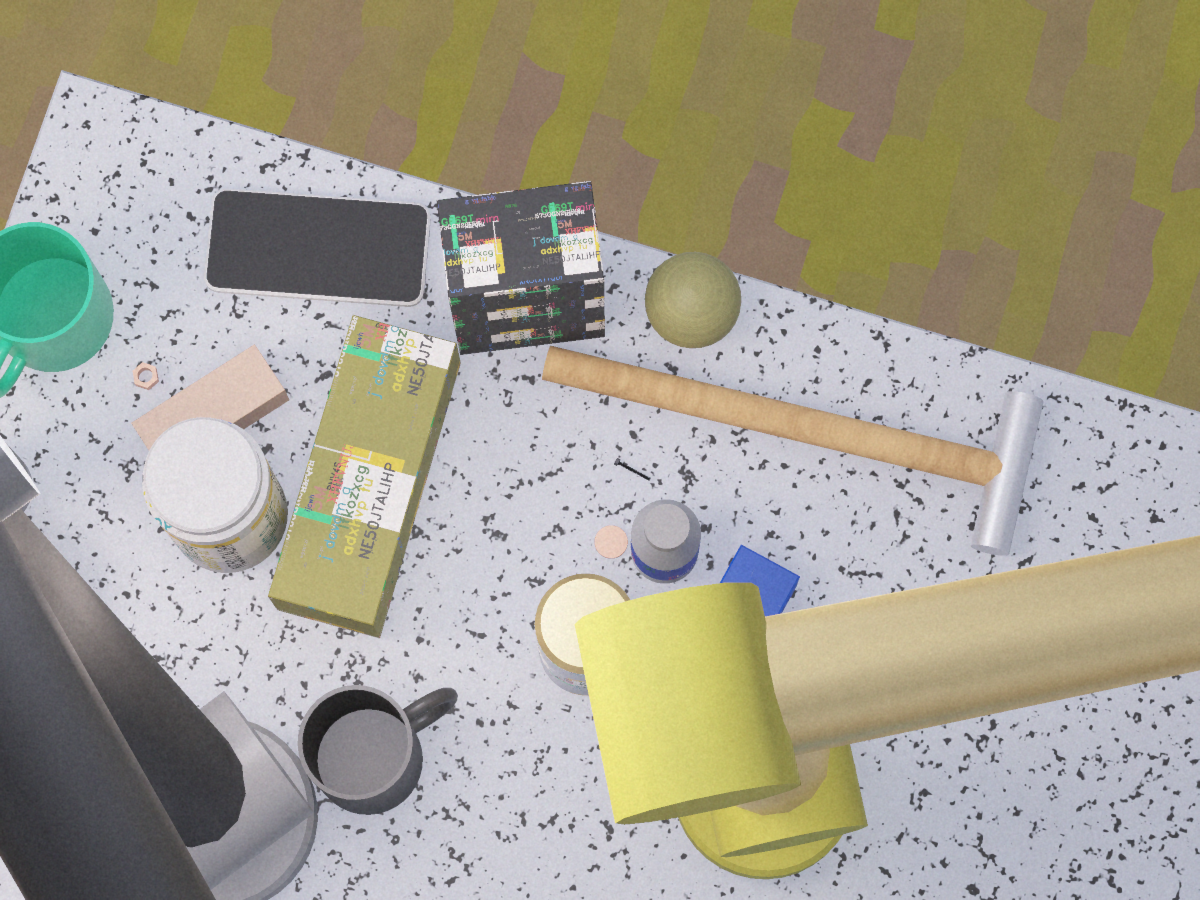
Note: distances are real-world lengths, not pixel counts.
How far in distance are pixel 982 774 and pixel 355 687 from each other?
1.427 ft

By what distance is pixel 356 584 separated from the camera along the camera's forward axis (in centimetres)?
215.4

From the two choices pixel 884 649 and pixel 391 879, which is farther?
pixel 391 879

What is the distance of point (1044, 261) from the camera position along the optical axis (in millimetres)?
3015

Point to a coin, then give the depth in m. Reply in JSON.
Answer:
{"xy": [611, 541], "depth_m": 2.223}

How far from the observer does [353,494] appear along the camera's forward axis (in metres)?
2.166

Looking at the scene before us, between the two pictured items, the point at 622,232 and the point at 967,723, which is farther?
the point at 622,232

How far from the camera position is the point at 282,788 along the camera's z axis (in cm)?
203.7

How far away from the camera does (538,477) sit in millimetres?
2234

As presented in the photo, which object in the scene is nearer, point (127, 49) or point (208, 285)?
point (208, 285)

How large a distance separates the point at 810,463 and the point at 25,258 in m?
0.563

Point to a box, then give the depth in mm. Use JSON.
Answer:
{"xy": [365, 476], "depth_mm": 2168}

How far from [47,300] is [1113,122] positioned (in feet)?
3.899

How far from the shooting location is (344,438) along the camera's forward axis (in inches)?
85.58

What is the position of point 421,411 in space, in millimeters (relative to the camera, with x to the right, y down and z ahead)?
(-120, -26, 2177)

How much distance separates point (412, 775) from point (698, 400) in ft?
1.064

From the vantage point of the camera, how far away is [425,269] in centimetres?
225.6

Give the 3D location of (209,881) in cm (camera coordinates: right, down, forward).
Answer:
(-24.8, 27.4, 205.1)

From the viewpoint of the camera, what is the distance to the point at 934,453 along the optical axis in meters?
2.210
